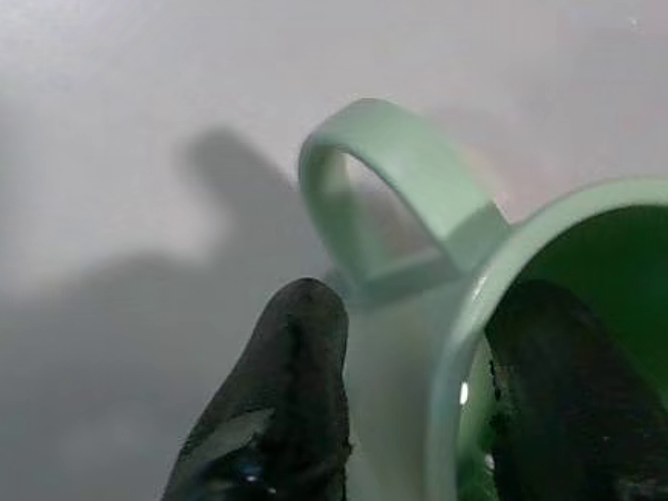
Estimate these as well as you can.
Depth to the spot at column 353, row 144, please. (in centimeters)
10.2 cm.

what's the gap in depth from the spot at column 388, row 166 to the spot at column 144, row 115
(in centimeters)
5.8 cm.

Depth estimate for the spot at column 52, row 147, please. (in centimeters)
15.2 cm.

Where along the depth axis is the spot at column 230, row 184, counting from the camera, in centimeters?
16.2 cm.

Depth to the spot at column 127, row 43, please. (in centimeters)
15.8 cm.

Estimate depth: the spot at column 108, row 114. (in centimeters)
15.5 cm.

